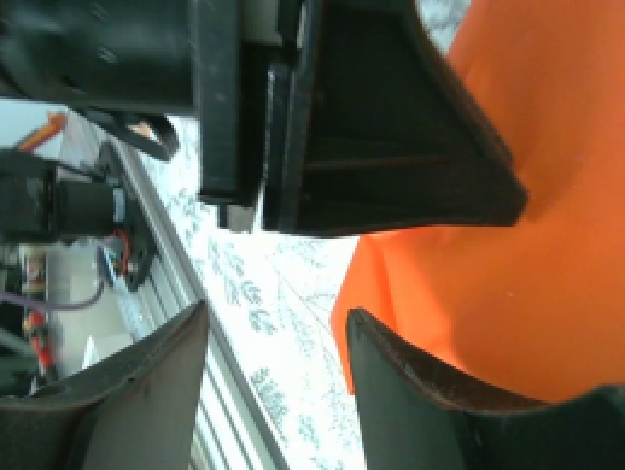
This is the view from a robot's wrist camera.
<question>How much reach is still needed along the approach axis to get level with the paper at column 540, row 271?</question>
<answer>1.4 centimetres</answer>
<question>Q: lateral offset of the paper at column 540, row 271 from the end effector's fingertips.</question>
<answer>Right 9.5 centimetres</answer>
